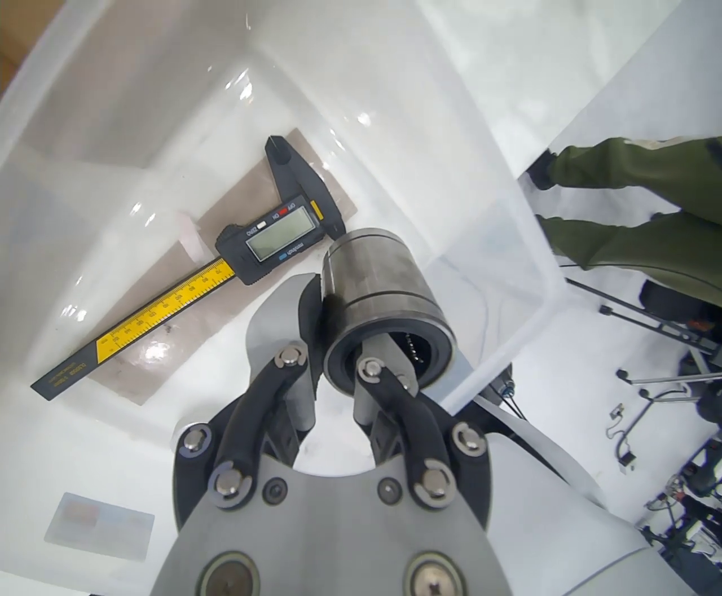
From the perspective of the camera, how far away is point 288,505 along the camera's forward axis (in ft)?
0.187

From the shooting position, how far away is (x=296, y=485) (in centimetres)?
6.0

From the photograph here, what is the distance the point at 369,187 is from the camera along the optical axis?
0.180 metres

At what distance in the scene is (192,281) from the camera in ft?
0.539

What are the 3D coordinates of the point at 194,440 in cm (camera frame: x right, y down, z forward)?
(-4.1, 3.8, 7.2)

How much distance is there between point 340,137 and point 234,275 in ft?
0.355

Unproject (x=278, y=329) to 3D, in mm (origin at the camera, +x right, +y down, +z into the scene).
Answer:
(-24, 11, 103)

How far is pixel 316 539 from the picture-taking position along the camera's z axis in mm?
52

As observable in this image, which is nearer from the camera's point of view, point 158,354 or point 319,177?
point 319,177

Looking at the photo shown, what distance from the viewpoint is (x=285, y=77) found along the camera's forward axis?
0.145 m

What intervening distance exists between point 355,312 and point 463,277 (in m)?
0.110

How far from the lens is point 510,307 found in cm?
14.4

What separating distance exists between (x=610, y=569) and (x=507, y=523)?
10.9 centimetres

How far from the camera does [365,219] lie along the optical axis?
18.8 cm

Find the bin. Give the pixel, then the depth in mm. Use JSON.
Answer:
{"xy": [394, 112], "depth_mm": 167}

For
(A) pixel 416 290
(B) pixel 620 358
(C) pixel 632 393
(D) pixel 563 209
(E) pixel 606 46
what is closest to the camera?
(A) pixel 416 290

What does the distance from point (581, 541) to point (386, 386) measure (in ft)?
1.242

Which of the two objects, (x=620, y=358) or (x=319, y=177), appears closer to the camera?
(x=319, y=177)
